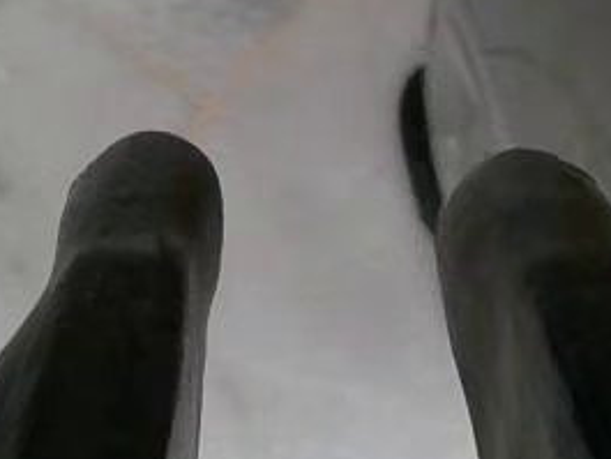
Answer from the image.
From the look of it, the spot at (266, 51) is 0.573m from the camera.
From the spot at (38, 324) to the spot at (160, 139) it is 0.035m.
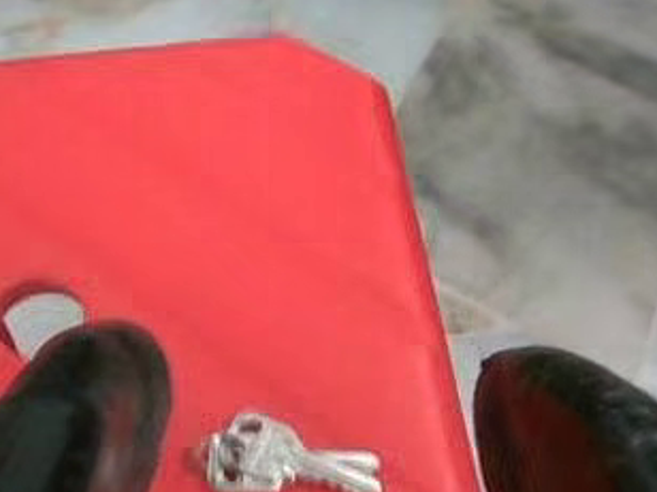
From the look of it, the spot at (114, 282) is 0.275m from the camera.
From the spot at (114, 282) to the spot at (641, 358) it is 0.596m.
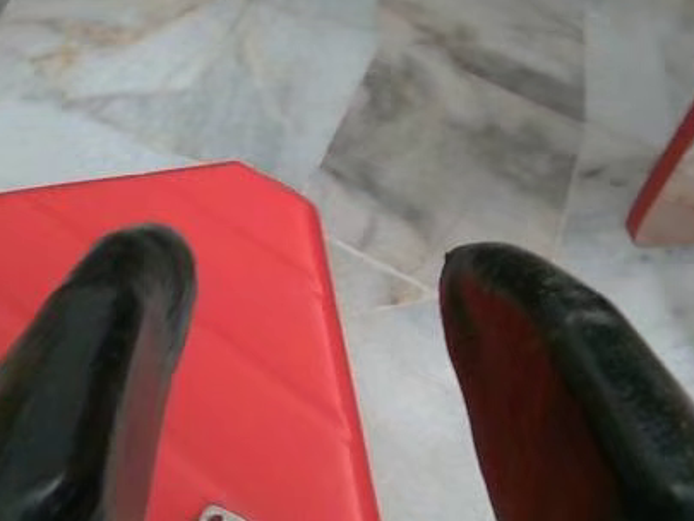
From the look of it, the spot at (314, 492) is 0.275m from the camera.
From the spot at (648, 269) to the spot at (386, 295) it is 0.308m.
